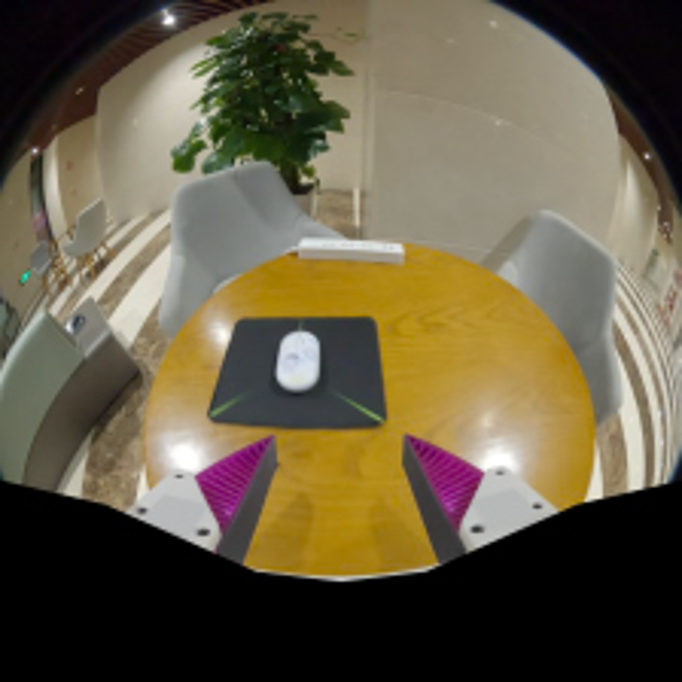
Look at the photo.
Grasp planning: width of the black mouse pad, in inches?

9

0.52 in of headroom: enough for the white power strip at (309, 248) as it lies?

no

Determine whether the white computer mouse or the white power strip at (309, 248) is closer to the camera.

white computer mouse

